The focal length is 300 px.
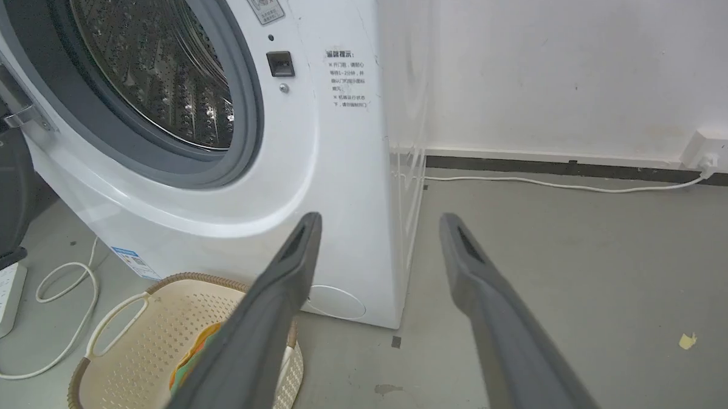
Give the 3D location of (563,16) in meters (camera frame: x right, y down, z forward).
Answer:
(0.406, -0.385, 0.583)

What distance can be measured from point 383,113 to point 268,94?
0.121 m

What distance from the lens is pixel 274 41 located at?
0.257 metres

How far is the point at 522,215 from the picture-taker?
0.727 m

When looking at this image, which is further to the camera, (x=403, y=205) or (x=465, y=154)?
(x=465, y=154)

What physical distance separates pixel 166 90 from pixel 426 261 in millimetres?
595

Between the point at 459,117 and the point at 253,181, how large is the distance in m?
0.592

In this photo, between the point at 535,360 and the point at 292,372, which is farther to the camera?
the point at 292,372

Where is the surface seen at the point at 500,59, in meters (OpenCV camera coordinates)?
(0.310, -0.332, 0.665)

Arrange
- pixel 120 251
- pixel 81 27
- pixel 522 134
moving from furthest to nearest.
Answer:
pixel 522 134 → pixel 120 251 → pixel 81 27

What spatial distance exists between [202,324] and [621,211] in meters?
0.972

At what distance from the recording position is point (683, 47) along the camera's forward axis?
55.4 cm

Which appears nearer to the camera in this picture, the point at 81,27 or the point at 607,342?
the point at 81,27

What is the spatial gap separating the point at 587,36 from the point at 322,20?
656 mm

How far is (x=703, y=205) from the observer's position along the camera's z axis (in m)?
0.670

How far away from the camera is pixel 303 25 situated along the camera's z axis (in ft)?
0.731

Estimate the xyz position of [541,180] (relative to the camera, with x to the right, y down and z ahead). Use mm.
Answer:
(485, -66, 798)

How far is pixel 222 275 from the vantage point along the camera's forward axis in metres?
0.552

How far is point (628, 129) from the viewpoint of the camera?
68.0cm

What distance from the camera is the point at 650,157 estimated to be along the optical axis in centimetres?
70.6

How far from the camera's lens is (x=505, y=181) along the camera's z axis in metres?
0.826

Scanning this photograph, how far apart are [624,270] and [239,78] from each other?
76.3 centimetres

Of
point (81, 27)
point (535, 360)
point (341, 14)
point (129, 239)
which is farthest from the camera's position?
point (129, 239)
